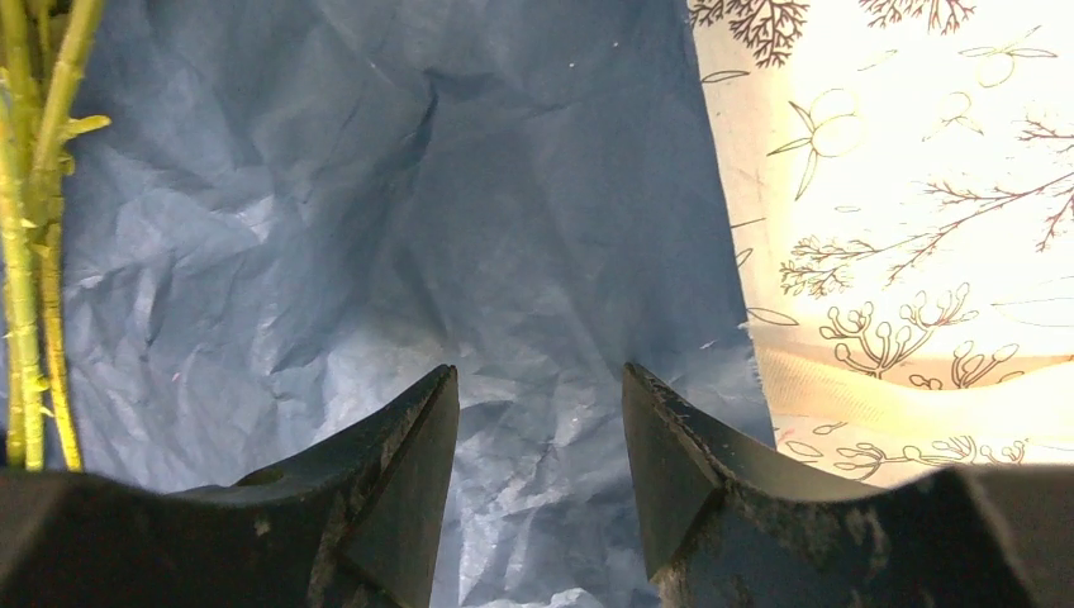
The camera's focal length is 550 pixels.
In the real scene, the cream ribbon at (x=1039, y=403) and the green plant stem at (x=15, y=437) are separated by 34 cm, point to point.
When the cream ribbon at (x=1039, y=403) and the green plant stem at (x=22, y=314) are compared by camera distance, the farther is the green plant stem.
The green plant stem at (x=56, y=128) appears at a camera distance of 15 cm.
